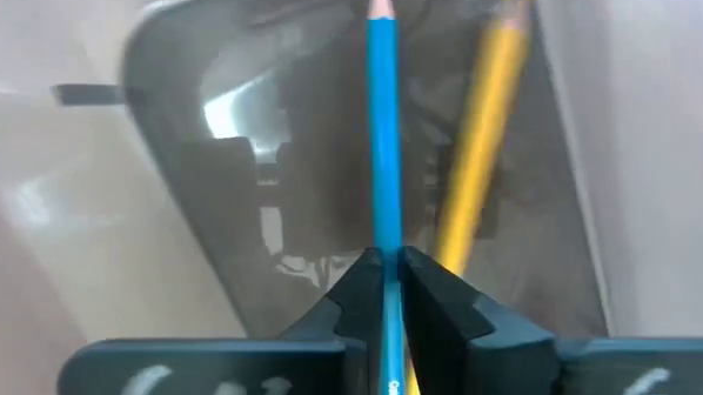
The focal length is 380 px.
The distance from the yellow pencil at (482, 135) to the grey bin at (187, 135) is 9.2 cm.
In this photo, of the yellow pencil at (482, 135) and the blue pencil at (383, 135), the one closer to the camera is the blue pencil.
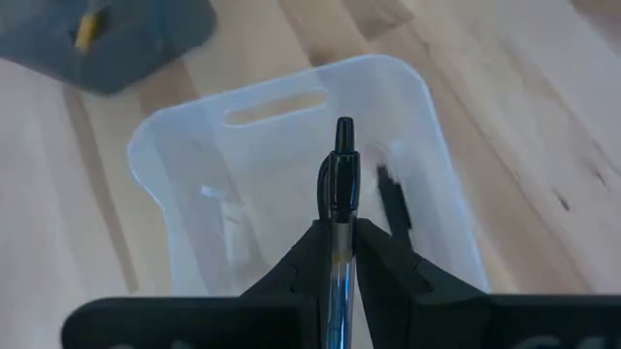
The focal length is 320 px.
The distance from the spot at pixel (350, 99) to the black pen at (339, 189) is 13.5 cm.
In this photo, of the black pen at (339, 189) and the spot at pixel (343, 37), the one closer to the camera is the black pen at (339, 189).
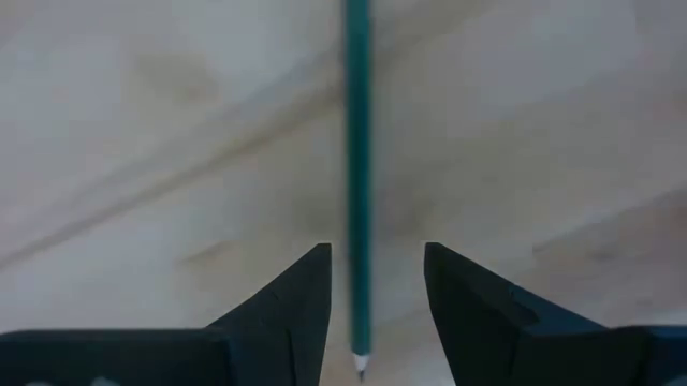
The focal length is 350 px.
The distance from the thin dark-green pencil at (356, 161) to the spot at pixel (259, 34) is 4.8 cm.
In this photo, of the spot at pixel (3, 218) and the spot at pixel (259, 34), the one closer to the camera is the spot at pixel (259, 34).
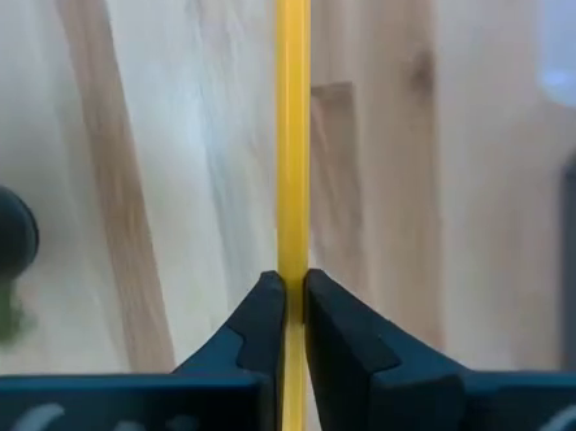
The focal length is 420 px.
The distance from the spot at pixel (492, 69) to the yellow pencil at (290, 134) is 18.9 cm.
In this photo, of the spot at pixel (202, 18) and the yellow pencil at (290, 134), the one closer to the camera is the yellow pencil at (290, 134).
